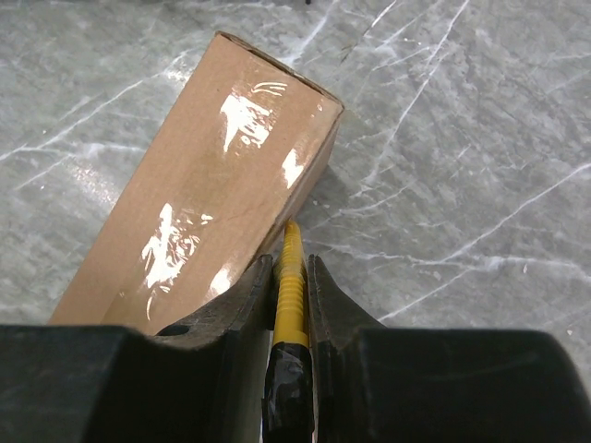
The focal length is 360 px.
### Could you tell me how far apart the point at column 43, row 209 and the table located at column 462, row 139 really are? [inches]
Roughly 15.3 inches

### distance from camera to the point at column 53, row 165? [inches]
Roughly 12.8 inches

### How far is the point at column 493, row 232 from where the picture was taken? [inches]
Roughly 13.3 inches

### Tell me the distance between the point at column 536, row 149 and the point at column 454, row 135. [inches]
Roughly 3.1 inches

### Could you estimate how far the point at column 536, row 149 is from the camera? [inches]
Roughly 13.1 inches

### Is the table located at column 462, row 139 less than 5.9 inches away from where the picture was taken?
No

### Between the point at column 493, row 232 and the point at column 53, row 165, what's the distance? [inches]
Roughly 16.1 inches

